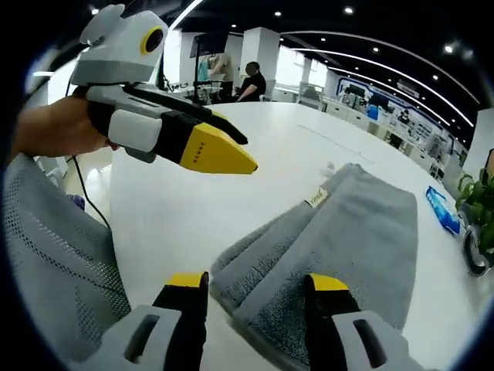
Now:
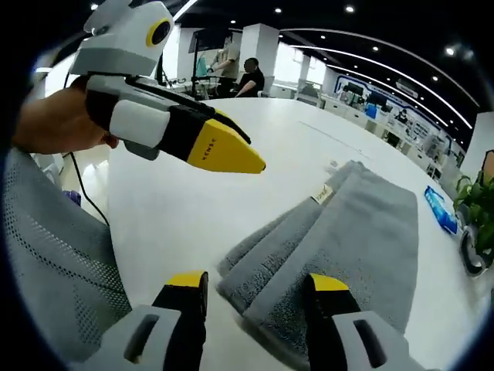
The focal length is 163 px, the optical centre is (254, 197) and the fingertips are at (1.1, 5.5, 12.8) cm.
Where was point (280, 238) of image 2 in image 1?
[271, 241]
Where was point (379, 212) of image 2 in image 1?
[374, 214]
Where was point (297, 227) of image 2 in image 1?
[288, 231]
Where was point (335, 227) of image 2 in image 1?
[327, 230]
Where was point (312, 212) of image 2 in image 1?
[305, 216]
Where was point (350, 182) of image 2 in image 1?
[346, 185]
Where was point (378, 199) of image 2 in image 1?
[373, 201]
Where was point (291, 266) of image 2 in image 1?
[282, 268]
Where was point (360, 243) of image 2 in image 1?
[353, 246]
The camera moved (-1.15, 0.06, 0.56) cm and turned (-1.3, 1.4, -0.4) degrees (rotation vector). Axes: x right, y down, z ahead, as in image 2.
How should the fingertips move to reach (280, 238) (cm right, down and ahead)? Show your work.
Match in image 1: (271, 241)
Lens distortion: small
With the camera's turn undone = (271, 241) rotated by (1.3, -1.4, 0.4) degrees = (267, 237)
Shift in x = 267 - 280 = -13 px
Pixels from centre = 267 - 254 = 13 px
Depth = (focal length * move right - pixels from centre * move ahead) / shift = (163 * (-1.15) - 13 * 0.56) / (-13) = (-187.45 - 7.28) / (-13) = -194.73 / (-13) = 15.0 cm
Right of the camera: about 2.5 cm
Down from the camera: about 3.9 cm
From the fingertips = (right, down, depth) - fingertips = (2.5, 3.9, 15.0) - (1.1, 5.5, 12.8) = (1.4, -1.6, 2.2) cm
Would the fingertips close on that exact spot? no
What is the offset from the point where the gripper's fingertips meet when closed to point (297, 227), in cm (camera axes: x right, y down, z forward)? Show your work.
Match in image 1: (288, 231)
Lens distortion: small
With the camera's turn undone = (288, 231) rotated by (1.3, -1.4, 0.4) degrees = (283, 227)
Shift in x = 283 - 297 = -14 px
Pixels from centre = 283 - 254 = 29 px
Depth = (focal length * move right - pixels from centre * move ahead) / shift = (163 * (-1.15) - 29 * 0.56) / (-14) = (-187.45 - 16.24) / (-14) = -203.69 / (-14) = 14.5 cm
Right of the camera: about 4.0 cm
Down from the camera: about 2.8 cm
From the fingertips = (right, down, depth) - fingertips = (4.0, 2.8, 14.5) - (1.1, 5.5, 12.8) = (2.9, -2.7, 1.7) cm
Would the fingertips close on that exact spot? no
